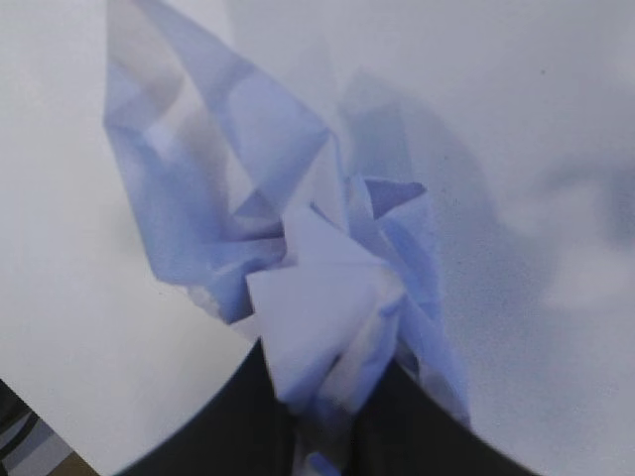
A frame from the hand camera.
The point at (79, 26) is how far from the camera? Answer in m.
0.148 metres.
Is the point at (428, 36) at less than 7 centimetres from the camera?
No.
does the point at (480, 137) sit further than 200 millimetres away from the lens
No.
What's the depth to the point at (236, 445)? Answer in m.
0.065 metres.
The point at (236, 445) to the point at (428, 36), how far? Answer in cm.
12.4 centimetres.
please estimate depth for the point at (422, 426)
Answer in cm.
7.0 centimetres.
